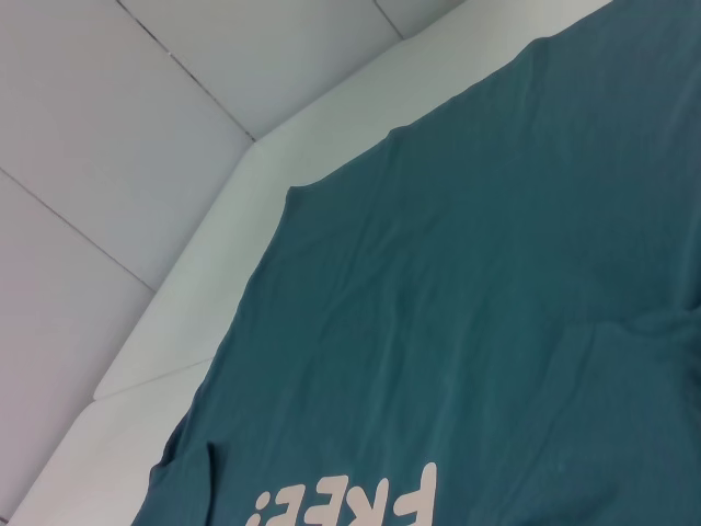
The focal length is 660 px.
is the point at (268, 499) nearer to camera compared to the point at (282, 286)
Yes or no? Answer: yes
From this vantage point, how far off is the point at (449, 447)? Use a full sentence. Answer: From the viewpoint of this photo, the point at (449, 447) is 15.0 inches away.
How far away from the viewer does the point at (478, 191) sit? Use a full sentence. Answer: As far as I can tell, the point at (478, 191) is 22.0 inches from the camera.
